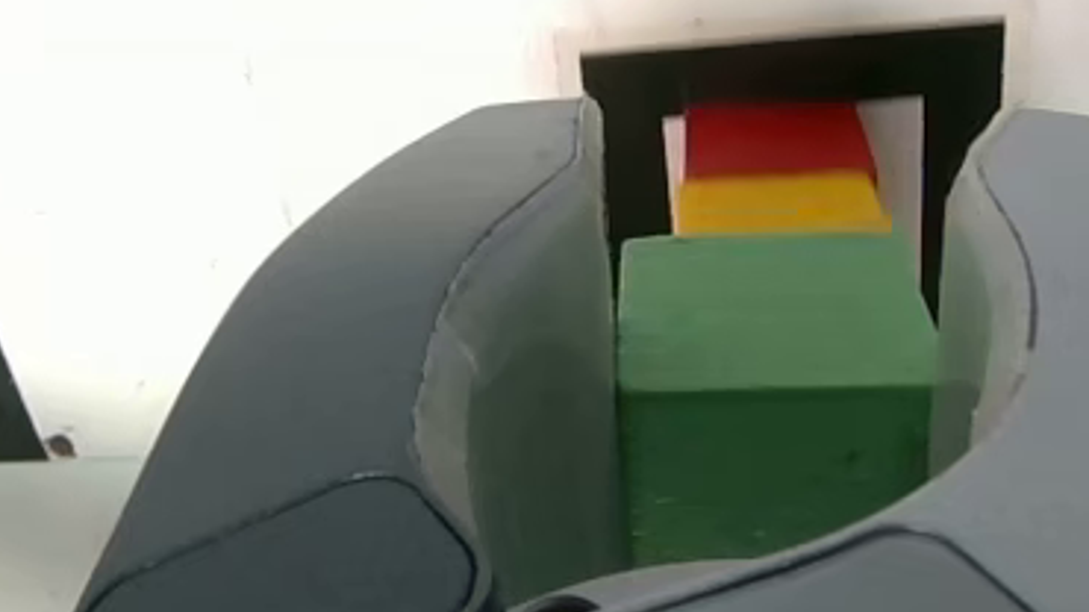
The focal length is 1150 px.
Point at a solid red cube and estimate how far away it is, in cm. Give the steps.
Location: (763, 139)
Edges: (687, 141), (866, 141)
Span in pixels = 866 − 687 = 179 px
True span ≈ 3.9 cm
Depth = focal length × true span / span in pixels = 1150 × 3.9 / 179 = 25.1 cm
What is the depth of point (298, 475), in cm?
7.5
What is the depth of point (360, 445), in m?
0.077
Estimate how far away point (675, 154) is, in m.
0.278
